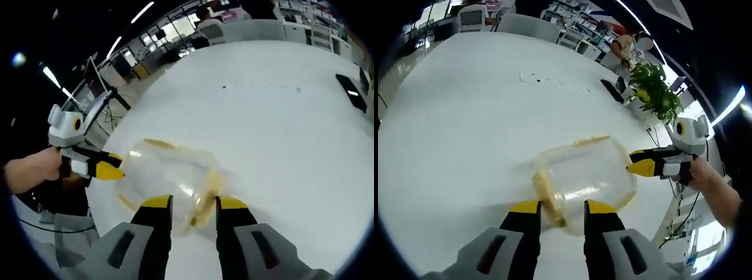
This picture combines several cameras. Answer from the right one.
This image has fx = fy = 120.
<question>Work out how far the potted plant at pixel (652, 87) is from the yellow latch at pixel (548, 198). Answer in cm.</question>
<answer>~65.5 centimeters</answer>
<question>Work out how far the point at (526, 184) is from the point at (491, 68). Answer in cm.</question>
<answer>~32.4 centimeters</answer>
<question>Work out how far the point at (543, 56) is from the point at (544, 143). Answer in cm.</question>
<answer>~44.3 centimeters</answer>
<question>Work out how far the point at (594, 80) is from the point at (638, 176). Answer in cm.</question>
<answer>~49.3 centimeters</answer>
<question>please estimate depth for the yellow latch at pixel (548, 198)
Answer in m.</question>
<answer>~0.112 meters</answer>
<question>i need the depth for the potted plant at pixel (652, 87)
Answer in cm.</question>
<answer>~44.3 centimeters</answer>
